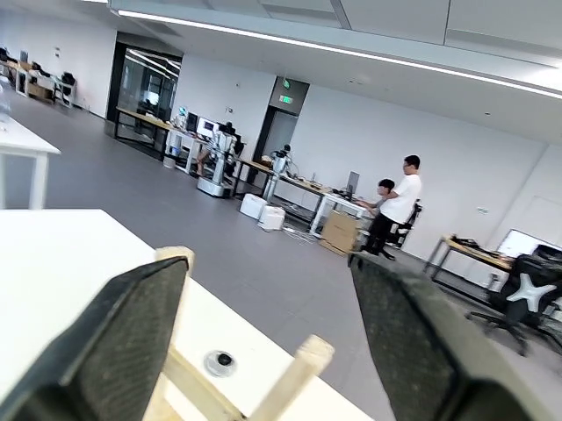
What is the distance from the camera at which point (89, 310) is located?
0.061m

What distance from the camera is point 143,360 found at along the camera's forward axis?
2.75 inches

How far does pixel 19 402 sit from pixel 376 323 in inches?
3.18

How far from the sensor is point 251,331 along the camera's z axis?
1.713 ft

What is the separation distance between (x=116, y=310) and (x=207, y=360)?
1.395ft

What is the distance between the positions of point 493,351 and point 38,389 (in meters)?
0.086

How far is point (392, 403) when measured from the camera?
0.071 m

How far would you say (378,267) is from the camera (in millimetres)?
78

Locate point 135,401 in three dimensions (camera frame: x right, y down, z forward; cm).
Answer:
(-3.6, 4.3, 6.7)

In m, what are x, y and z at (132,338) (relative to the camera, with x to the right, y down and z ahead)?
(-0.036, 0.027, 0.065)

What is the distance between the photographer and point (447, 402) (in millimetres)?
54

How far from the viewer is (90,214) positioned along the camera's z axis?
734 millimetres

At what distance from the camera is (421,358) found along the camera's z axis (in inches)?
2.38

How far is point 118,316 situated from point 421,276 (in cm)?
7.5

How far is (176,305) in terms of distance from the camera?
9.4 cm

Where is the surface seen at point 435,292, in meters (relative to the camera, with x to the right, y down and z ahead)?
(0.039, 0.016, 0.066)
